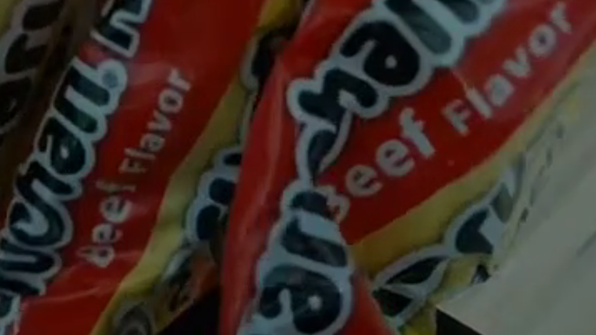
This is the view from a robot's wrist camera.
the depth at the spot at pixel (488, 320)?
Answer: Approximately 207 millimeters
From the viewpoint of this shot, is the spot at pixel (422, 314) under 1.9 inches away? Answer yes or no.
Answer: No
